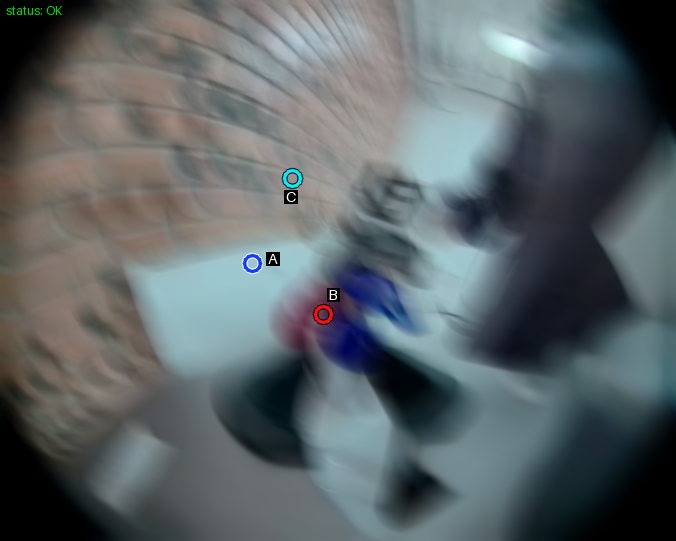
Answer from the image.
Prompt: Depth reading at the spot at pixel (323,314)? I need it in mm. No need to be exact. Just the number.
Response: 144

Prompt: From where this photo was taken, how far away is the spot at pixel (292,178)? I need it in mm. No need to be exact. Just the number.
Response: 411

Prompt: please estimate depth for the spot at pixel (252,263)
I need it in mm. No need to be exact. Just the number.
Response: 339

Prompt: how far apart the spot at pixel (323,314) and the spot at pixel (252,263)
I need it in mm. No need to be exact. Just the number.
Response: 274

